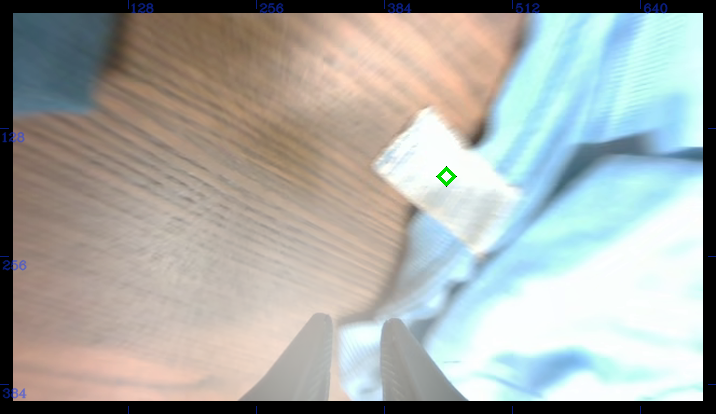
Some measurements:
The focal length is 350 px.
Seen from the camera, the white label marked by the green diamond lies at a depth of 4.9 inches.
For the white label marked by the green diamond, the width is 1.1 inches.
